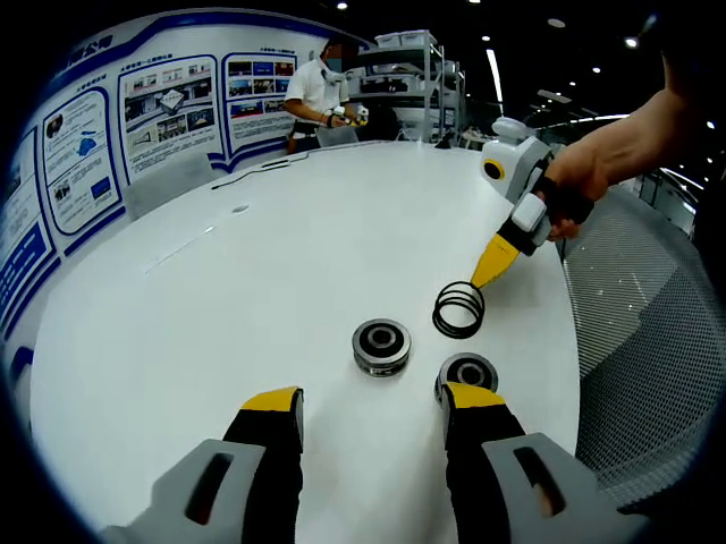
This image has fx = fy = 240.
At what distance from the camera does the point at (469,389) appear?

About 9.5 cm

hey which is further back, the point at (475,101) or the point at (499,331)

The point at (475,101)

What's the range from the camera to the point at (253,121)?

About 175.9 cm

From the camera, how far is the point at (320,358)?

About 17.4 cm

